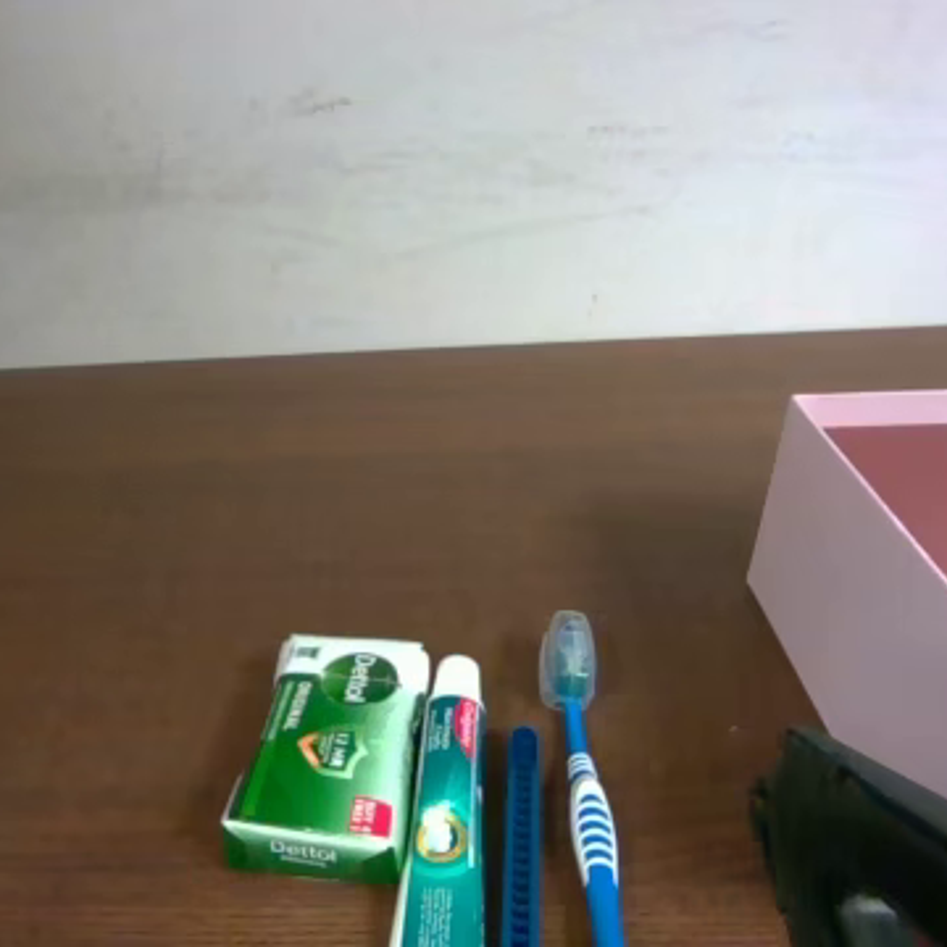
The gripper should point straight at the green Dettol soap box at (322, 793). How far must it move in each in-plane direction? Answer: left 1.0 cm, down 13.4 cm
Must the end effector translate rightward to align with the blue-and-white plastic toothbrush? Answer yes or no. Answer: yes
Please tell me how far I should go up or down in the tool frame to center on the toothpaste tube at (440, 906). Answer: down 14.9 cm
